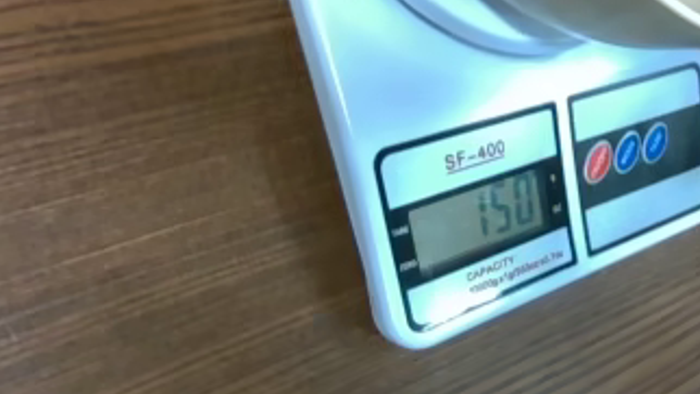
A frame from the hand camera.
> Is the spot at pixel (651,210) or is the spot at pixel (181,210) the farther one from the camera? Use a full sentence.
Looking at the spot at pixel (651,210) and the spot at pixel (181,210), the one further back is the spot at pixel (651,210).
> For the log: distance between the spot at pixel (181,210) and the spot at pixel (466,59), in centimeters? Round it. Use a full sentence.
The Euclidean distance from the spot at pixel (181,210) to the spot at pixel (466,59) measures 9 centimetres.
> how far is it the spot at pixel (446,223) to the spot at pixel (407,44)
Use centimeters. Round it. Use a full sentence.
A string stretched from the spot at pixel (446,223) to the spot at pixel (407,44) would measure 5 centimetres.
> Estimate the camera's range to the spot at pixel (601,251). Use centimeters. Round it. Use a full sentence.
From the viewpoint of this photo, the spot at pixel (601,251) is 23 centimetres away.
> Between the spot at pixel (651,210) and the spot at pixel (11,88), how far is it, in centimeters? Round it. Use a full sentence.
A string stretched from the spot at pixel (11,88) to the spot at pixel (651,210) would measure 20 centimetres.
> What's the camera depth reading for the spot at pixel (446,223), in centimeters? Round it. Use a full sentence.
Seen from the camera, the spot at pixel (446,223) lies at a depth of 21 centimetres.
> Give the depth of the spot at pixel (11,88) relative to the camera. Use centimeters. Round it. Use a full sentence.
Looking through the camera, the spot at pixel (11,88) is about 18 centimetres away.
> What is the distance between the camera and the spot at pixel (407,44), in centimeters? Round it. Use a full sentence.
From the lens, the spot at pixel (407,44) is about 20 centimetres away.
